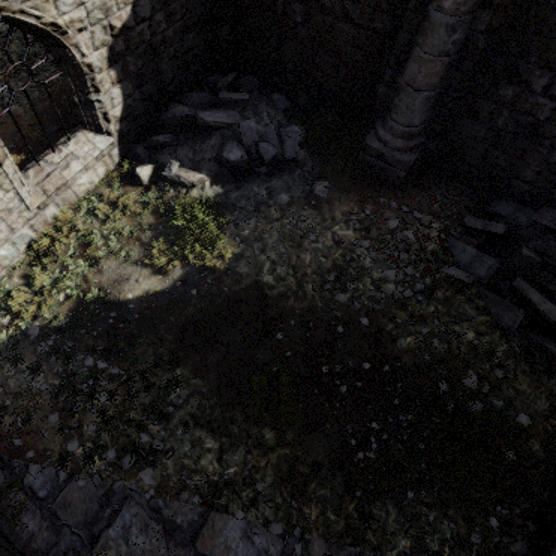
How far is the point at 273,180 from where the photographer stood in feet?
30.2

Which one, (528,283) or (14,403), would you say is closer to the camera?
(14,403)

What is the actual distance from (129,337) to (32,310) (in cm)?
167

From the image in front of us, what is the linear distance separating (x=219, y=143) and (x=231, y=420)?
200 inches

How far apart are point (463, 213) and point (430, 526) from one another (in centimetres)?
527

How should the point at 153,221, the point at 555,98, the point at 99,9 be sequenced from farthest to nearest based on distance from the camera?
the point at 153,221, the point at 555,98, the point at 99,9

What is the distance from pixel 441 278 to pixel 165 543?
5.91 metres

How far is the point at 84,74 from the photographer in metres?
7.33

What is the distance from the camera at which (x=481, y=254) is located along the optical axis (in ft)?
28.4

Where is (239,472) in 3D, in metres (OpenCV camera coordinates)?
(-0.58, 2.70, 7.27)

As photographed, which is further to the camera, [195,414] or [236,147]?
[236,147]

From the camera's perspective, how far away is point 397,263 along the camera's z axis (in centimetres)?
873

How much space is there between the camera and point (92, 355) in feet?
25.5

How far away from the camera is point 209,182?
9093mm

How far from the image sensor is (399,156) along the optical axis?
28.7 ft

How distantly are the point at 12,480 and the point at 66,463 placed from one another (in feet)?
2.37

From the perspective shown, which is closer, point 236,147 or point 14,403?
point 14,403

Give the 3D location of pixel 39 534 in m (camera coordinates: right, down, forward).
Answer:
(-3.20, 3.34, 6.75)

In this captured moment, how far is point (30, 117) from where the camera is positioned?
975cm

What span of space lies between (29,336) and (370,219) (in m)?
6.30

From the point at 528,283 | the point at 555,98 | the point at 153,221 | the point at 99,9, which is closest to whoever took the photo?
the point at 99,9

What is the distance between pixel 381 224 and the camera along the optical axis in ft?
29.8

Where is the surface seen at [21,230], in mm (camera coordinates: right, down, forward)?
(-4474, -874, 8084)
